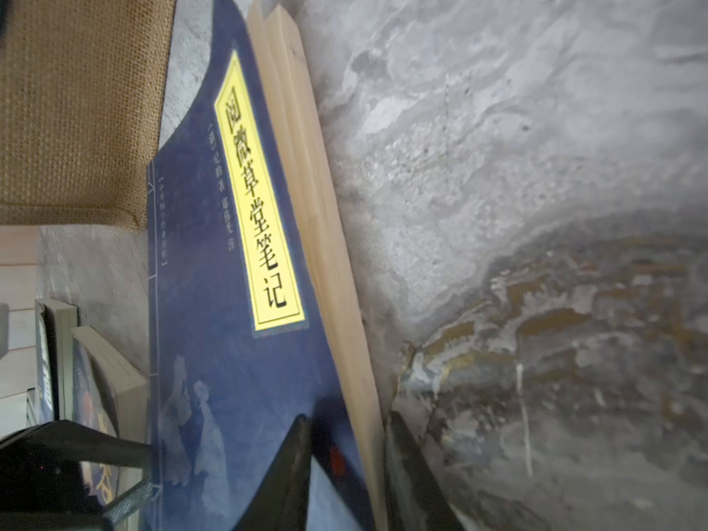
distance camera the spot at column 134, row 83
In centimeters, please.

About 18.0 cm.

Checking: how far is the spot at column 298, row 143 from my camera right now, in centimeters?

About 10.0 cm.

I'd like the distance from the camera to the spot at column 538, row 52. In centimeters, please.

About 7.2 cm.

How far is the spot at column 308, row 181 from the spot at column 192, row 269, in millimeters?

About 84 mm.

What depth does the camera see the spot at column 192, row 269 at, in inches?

About 5.7 in.

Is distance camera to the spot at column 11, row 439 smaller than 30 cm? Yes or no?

Yes.

